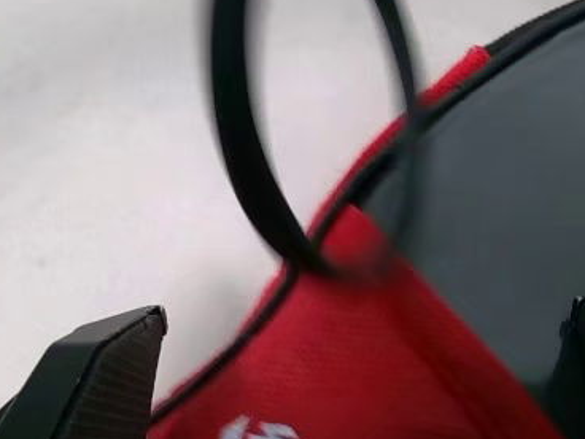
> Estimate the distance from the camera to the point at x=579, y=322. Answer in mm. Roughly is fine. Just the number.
96
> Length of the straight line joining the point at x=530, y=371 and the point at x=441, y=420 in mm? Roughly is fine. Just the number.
16
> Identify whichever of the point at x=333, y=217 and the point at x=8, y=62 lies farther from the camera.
point at x=8, y=62
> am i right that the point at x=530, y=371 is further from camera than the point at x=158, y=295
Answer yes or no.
no
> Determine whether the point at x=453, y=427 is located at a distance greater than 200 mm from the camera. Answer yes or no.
no
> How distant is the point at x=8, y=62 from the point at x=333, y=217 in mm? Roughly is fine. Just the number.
145
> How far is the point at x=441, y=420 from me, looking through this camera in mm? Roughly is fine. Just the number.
97
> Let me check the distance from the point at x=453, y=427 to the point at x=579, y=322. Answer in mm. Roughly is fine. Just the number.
26
